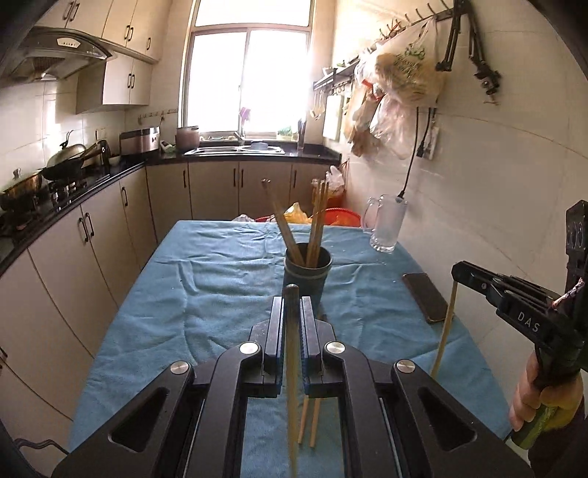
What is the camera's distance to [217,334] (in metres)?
0.332

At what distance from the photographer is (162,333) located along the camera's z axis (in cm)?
30.9

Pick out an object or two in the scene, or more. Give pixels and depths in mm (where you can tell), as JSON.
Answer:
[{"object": "dark utensil cup", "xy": [307, 272], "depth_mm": 351}, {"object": "dark phone", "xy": [428, 298], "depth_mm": 439}, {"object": "glass mug", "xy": [386, 228]}, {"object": "blue cloth", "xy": [220, 294], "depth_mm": 413}, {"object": "wooden chopstick", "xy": [291, 371]}]

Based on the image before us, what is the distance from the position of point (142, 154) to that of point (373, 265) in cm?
170.1

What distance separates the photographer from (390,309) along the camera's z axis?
0.419m

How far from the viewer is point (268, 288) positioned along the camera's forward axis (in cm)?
44.8

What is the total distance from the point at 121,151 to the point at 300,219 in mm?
1450

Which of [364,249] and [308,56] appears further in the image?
[308,56]

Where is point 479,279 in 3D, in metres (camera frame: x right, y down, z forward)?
(0.159, 0.029, 0.142)

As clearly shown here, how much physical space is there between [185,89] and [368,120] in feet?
5.709

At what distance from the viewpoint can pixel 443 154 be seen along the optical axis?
1.832ft

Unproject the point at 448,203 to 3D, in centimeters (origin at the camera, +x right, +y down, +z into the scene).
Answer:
(47.8, -12.5, 56.4)

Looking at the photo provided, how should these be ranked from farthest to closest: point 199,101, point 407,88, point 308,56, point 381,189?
1. point 199,101
2. point 308,56
3. point 381,189
4. point 407,88

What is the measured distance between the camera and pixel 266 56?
1.535 metres

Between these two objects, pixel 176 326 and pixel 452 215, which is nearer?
pixel 176 326

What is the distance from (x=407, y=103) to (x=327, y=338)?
0.789m

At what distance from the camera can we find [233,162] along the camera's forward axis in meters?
1.440

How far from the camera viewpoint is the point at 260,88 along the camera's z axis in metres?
1.704
